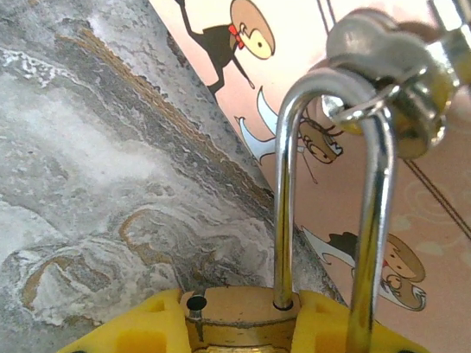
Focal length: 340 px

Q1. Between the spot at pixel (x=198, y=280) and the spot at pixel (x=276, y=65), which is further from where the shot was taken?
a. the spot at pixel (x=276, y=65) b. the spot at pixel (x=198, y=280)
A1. b.

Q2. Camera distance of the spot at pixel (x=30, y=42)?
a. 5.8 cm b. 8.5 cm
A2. b.

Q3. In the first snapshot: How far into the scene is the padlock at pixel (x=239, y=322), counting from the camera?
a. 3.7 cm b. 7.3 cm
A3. b.

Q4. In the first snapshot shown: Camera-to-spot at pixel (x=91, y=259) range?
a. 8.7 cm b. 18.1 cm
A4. a.

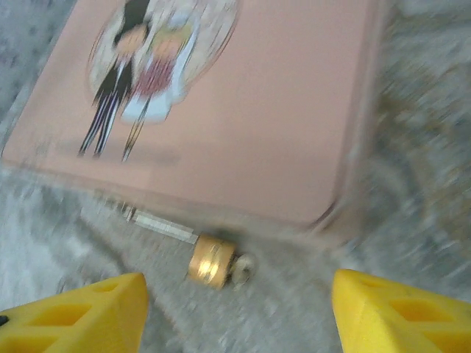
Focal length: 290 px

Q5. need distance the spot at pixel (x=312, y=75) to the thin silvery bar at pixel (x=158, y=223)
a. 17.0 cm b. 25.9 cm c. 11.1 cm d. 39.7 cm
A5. a.

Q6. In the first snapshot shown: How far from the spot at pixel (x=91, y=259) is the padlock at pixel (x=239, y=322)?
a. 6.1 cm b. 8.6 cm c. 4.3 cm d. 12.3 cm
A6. c.

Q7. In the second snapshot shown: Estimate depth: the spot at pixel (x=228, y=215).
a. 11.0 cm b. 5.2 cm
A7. a.

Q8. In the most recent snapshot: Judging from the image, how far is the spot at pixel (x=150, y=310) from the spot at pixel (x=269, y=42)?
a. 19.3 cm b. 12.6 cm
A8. a.

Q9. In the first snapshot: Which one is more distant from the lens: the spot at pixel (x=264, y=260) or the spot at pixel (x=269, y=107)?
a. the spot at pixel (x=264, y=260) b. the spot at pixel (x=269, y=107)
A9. a.

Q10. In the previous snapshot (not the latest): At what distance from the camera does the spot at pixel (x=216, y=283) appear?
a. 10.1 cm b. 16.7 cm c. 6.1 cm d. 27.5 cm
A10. a.

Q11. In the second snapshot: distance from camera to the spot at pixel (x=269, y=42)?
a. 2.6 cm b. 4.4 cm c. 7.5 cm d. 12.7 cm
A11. d.

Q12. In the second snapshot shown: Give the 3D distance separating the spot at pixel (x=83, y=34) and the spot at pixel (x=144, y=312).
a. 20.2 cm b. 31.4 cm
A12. a.

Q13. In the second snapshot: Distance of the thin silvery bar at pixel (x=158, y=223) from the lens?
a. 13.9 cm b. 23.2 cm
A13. b.

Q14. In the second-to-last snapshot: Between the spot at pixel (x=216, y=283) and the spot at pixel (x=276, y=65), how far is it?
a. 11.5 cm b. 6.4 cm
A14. b.

